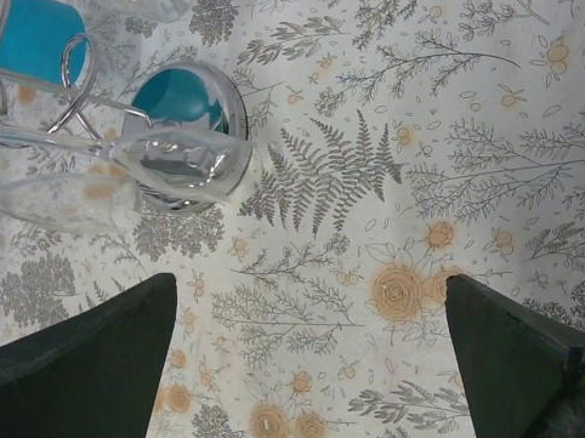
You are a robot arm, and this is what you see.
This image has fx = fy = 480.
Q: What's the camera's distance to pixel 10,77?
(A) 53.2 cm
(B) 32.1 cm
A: B
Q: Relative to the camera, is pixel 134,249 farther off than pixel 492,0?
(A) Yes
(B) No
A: A
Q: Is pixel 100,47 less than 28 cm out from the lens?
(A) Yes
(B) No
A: B
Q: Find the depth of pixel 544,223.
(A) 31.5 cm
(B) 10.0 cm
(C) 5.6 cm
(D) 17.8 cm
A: A
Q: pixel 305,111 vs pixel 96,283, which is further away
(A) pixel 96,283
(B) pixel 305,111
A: A
